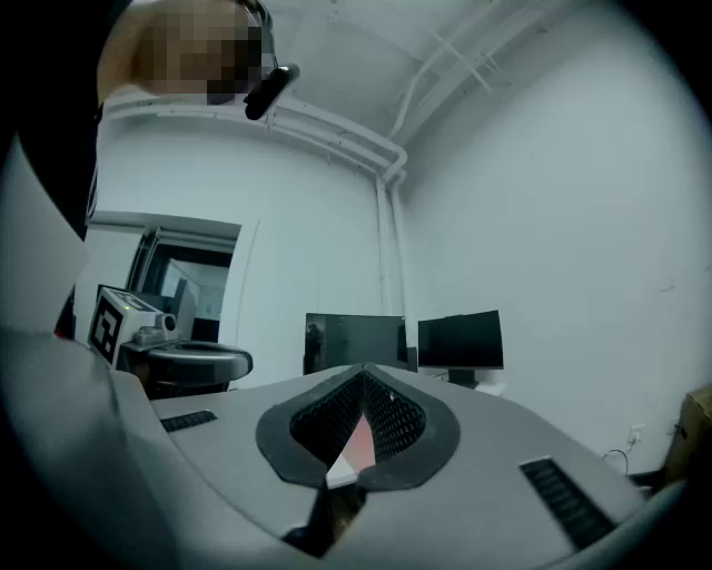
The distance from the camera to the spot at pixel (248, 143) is 1.13 m.
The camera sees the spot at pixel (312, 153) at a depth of 1.47 m.
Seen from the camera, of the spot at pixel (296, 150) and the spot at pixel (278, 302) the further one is the spot at pixel (296, 150).
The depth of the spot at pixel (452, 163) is 1.35 m.
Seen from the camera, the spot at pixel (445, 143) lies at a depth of 1.43 m.
